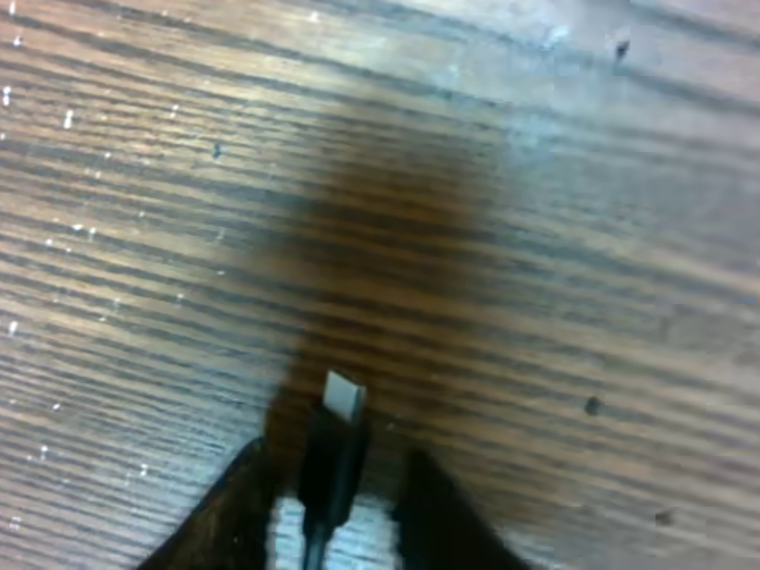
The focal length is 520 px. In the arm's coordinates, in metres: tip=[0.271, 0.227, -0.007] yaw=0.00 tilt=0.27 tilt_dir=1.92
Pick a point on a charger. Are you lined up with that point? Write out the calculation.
Charger: at (330, 461)
Going straight down, the gripper lands at: (346, 466)
Offset right in the picture ≈ -0.003 m
Offset up in the picture ≈ 0.001 m
Picture right, in the arm's axes = (cos(yaw), sin(yaw)) = (cos(0.00), sin(0.00)) = (1.000, 0.000)
Picture up, in the arm's axes = (-sin(yaw), cos(yaw)) = (0.000, 1.000)
Move = offset right * picture right + offset up * picture up = -0.003 * (1.000, 0.000) + 0.001 * (0.000, 1.000) = (-0.003, 0.001) m
New position = tip + move = (0.271, 0.227) + (-0.003, 0.001) = (0.268, 0.228) m
Distance to move = sqrt((-0.003)^2 + 0.001^2) = 0.003 m
Lined up (within 0.02 m)? 0.003 < 0.02, so yes
